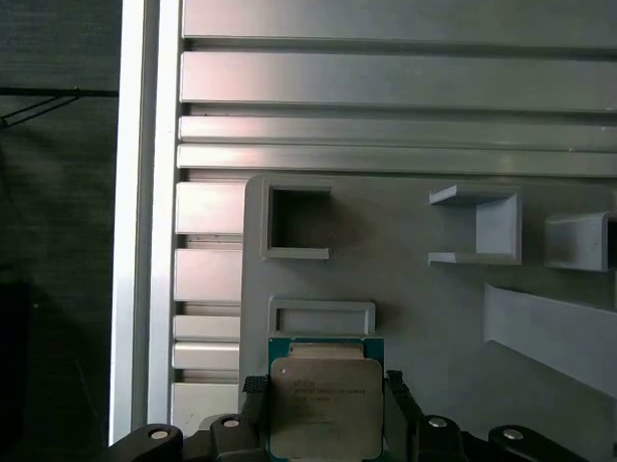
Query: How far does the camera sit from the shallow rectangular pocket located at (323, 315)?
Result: 8.6 inches
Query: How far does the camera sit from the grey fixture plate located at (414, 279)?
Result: 9.1 inches
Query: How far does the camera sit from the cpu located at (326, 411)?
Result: 5.9 inches
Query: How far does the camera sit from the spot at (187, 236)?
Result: 9.5 inches
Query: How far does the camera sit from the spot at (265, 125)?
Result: 9.5 inches
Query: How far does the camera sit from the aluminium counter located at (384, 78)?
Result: 9.5 inches
